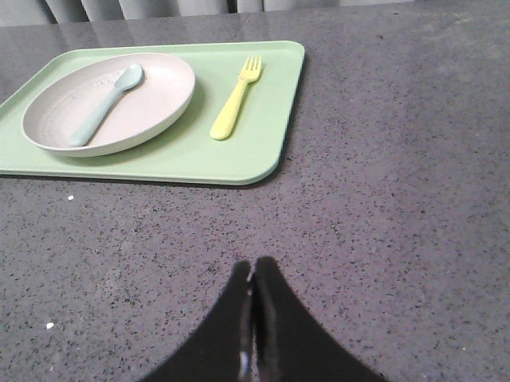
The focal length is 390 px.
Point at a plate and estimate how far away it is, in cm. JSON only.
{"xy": [149, 107], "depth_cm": 46.6}
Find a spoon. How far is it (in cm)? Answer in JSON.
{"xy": [131, 76], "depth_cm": 51.2}
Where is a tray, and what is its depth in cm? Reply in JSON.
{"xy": [183, 154], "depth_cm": 39.3}
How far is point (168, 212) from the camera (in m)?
0.342
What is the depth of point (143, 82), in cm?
51.1
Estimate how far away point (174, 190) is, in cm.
36.2
